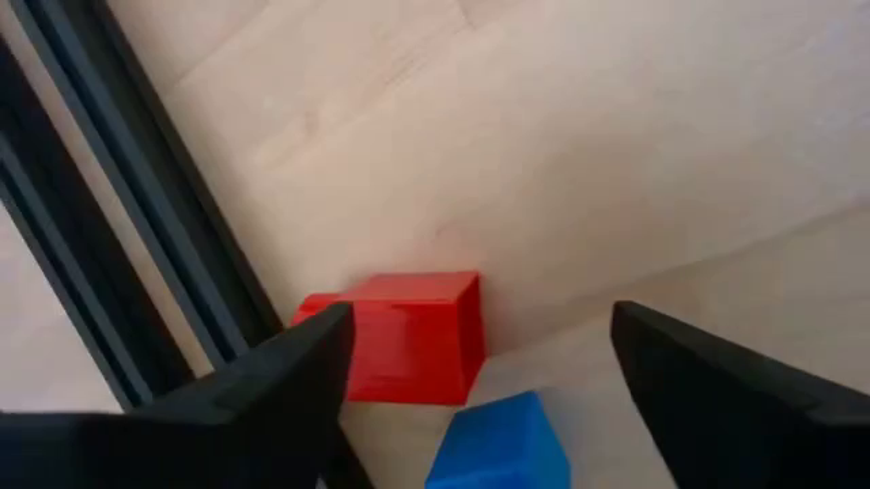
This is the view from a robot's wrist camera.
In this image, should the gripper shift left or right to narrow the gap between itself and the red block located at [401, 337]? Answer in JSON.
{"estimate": "left"}
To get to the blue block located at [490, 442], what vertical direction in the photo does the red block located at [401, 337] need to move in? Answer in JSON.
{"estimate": "down"}
